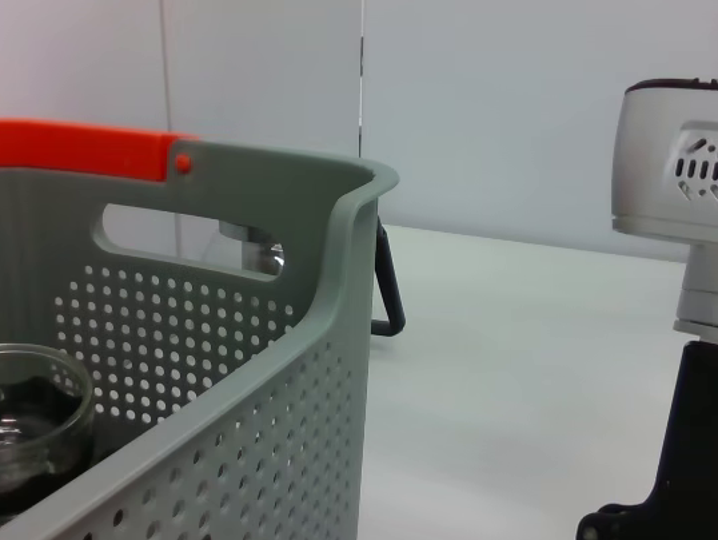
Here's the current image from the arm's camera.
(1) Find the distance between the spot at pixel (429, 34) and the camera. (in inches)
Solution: About 35.1 inches
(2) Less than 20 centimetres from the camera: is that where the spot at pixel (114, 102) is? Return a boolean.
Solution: False
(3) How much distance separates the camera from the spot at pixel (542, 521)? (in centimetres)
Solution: About 42.5 centimetres
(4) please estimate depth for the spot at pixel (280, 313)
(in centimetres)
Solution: About 39.1 centimetres
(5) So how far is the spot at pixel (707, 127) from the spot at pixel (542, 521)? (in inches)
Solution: About 10.2 inches
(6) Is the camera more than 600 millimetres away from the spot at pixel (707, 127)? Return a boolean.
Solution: False
